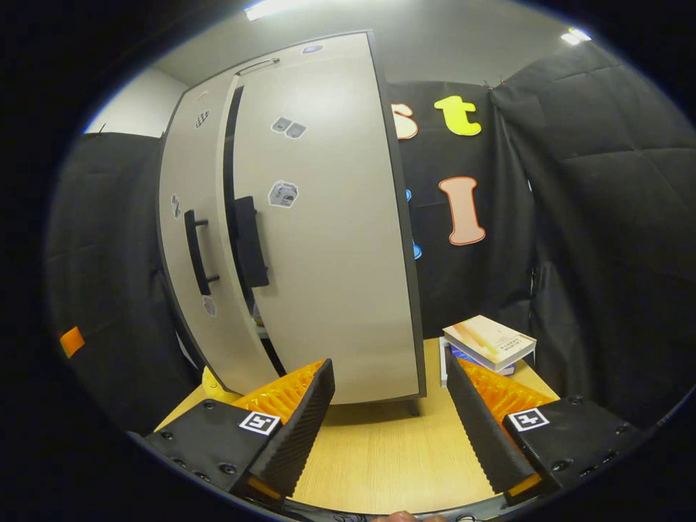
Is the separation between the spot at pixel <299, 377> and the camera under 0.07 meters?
No.
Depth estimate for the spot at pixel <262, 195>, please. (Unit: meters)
~0.301 meters.
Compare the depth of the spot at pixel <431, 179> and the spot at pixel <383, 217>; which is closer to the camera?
The spot at pixel <383, 217>.
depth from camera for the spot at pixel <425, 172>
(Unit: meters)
~0.775 meters.
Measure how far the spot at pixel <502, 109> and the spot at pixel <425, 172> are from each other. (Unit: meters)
~0.578 meters.
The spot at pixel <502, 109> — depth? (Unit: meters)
~0.648 meters.
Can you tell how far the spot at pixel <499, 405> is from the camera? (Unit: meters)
~0.067 meters.
